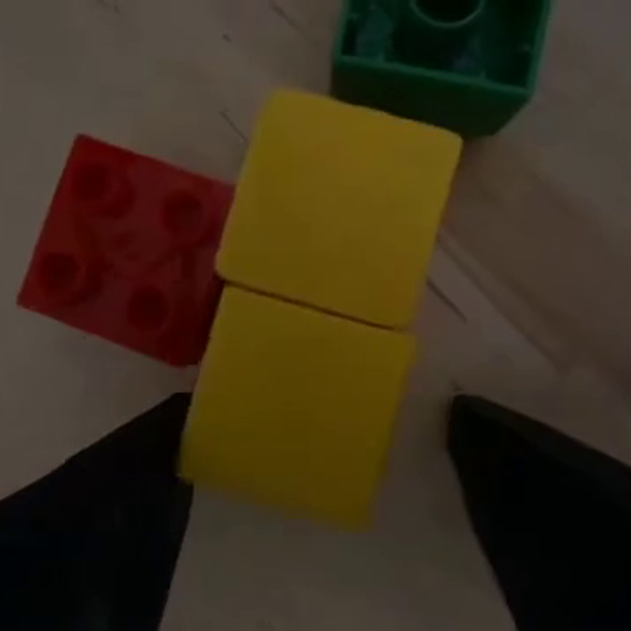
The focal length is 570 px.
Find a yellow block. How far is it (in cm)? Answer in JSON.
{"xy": [316, 325], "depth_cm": 7.9}
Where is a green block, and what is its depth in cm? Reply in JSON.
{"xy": [440, 62], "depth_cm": 9.0}
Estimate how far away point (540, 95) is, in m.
0.10
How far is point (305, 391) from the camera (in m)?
0.08
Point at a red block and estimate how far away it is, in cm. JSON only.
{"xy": [125, 249], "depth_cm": 9.1}
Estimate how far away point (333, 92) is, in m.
0.10
